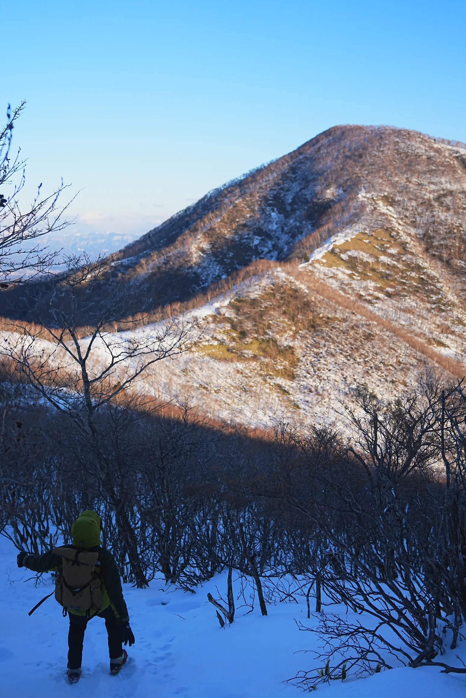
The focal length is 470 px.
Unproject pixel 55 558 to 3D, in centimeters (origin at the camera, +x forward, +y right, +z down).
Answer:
(527, -192, 227)

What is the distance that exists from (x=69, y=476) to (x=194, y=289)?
64629 mm

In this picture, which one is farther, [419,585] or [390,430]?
[390,430]

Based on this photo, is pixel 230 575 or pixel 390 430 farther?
pixel 390 430

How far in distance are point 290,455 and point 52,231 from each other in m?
18.1

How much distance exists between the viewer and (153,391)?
137 ft

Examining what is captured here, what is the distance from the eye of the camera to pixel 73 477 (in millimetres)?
15127

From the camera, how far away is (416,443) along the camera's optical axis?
10.6 meters

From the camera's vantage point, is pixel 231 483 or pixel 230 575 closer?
pixel 230 575

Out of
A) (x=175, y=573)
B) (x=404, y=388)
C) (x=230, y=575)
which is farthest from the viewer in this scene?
(x=404, y=388)

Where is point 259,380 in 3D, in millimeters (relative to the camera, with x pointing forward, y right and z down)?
(46813, 2632, 3052)

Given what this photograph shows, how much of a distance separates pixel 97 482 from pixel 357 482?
8.55m

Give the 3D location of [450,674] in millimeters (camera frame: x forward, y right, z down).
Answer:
(4322, 1944, 2908)

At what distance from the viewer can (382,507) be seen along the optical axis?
5982 mm

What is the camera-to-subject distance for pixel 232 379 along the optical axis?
45985 millimetres

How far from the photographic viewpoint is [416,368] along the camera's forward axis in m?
50.3

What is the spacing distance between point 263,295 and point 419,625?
53922 millimetres

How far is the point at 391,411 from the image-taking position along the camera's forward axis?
27.8 m

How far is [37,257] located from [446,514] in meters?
5.07

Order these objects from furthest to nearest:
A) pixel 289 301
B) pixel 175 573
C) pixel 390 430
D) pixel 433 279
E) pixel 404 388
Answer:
pixel 433 279
pixel 289 301
pixel 404 388
pixel 390 430
pixel 175 573

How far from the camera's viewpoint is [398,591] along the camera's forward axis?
5.11m

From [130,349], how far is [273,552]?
11.1m

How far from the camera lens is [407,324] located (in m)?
58.9
